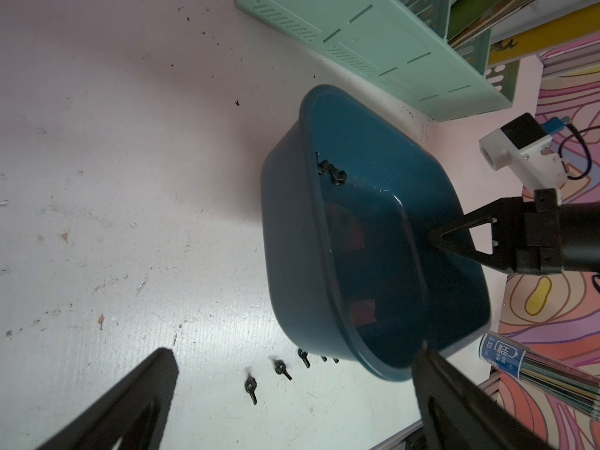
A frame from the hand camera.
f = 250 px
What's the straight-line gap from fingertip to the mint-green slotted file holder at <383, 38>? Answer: The gap is 248 millimeters.
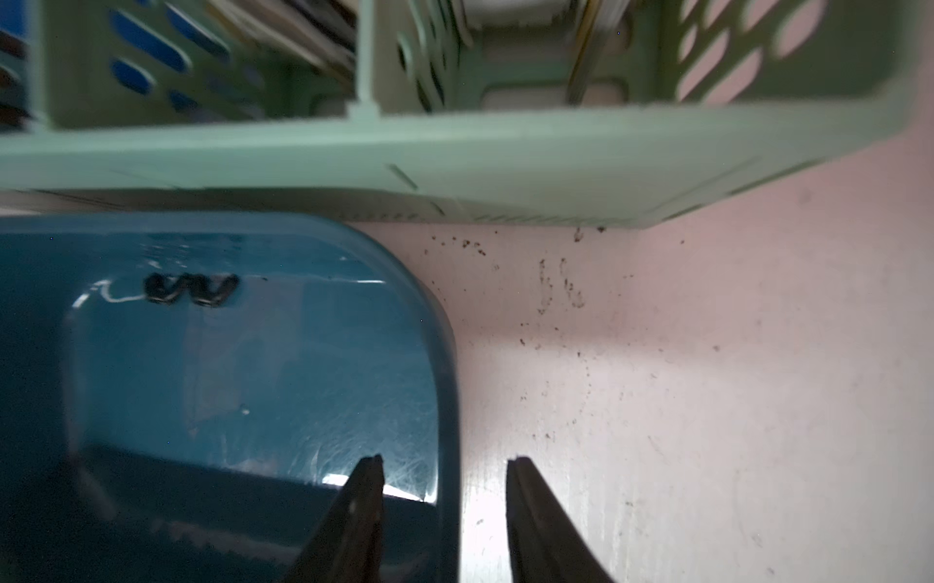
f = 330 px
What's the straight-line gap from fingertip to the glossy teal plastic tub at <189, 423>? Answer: The gap is 162 millimeters.
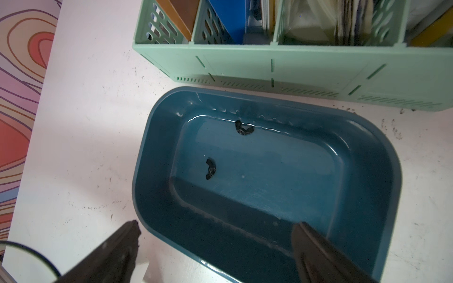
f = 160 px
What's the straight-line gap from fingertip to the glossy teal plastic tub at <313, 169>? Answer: The gap is 150 millimeters.
